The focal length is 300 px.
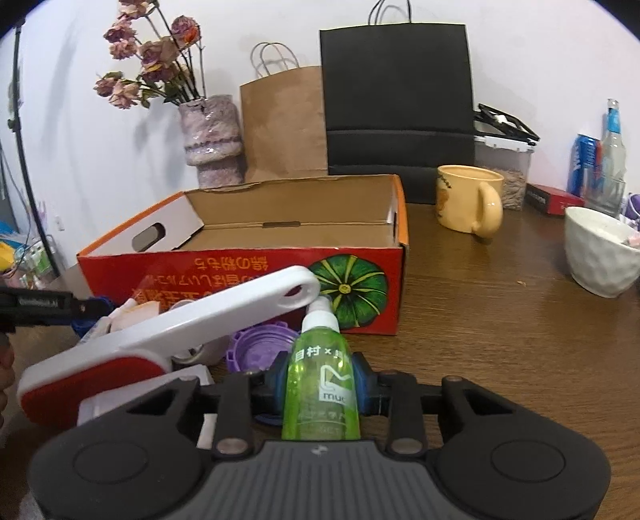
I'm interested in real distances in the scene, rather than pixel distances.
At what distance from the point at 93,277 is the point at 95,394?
172mm

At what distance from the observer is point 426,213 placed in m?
0.43

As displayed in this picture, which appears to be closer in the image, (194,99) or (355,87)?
(355,87)

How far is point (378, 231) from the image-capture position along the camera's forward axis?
37.5cm

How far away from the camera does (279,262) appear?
19.3cm

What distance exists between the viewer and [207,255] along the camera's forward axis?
20.1 cm

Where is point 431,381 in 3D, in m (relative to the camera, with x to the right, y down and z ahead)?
(0.069, 0.058, 0.172)

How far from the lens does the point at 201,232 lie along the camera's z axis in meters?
0.45

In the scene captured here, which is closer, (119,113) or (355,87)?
(355,87)

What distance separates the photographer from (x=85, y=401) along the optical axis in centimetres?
12.0

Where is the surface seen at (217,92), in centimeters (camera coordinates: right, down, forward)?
(-25.3, -47.6, 57.5)

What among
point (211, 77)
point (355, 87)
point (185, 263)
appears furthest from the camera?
point (211, 77)

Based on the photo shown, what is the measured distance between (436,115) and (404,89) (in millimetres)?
67

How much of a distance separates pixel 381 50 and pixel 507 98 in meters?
0.27

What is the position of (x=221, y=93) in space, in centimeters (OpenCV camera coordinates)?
(-23.9, -46.8, 57.5)

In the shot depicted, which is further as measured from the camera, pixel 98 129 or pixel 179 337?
pixel 98 129

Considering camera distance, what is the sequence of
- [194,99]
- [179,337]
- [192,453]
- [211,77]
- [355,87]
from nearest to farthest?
[192,453] < [179,337] < [355,87] < [194,99] < [211,77]

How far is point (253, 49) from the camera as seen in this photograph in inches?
19.46

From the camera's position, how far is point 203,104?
490mm

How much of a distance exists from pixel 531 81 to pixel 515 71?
3.7 centimetres

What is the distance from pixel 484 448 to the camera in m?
0.05

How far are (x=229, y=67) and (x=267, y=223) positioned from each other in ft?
1.50

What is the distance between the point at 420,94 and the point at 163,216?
17.17 inches
